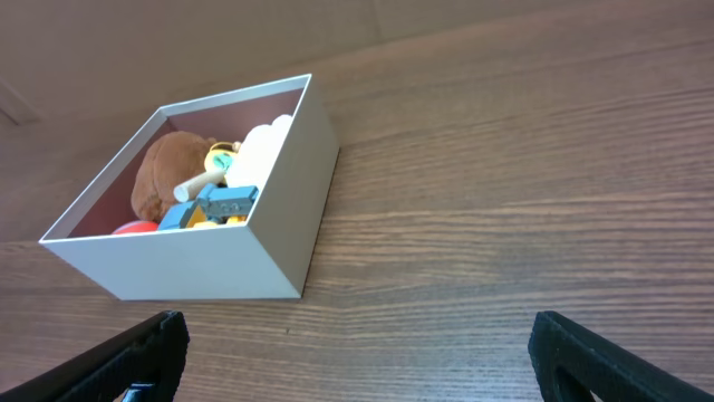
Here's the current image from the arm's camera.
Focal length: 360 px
<question>whats closer to the camera point (529, 303) or point (461, 24)</question>
<answer>point (529, 303)</answer>
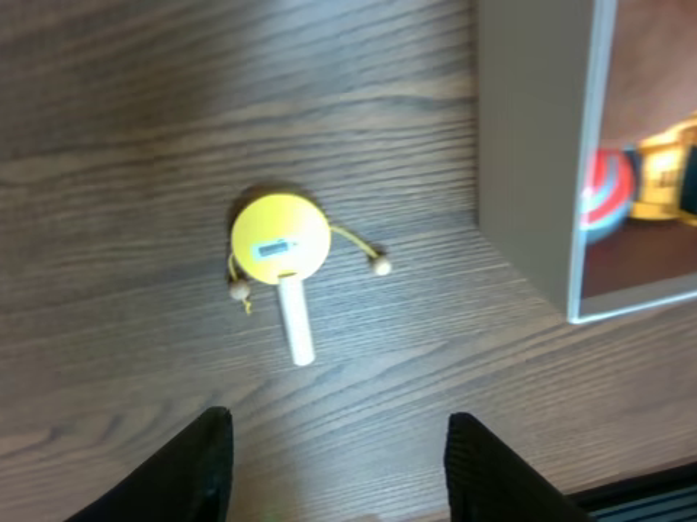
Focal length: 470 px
<question>whats closer to the camera point (83, 151) or point (693, 382)</question>
<answer>point (83, 151)</answer>
